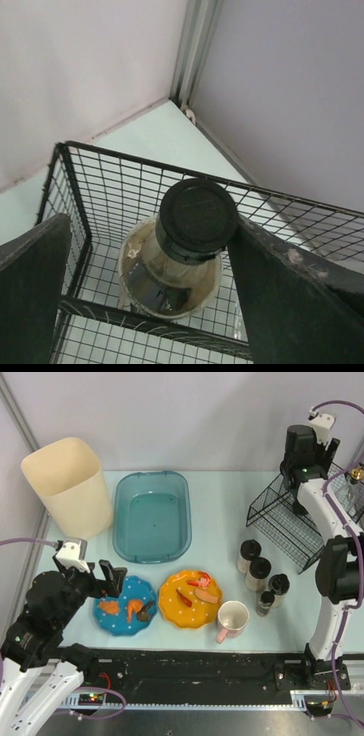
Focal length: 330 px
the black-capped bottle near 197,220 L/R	Right
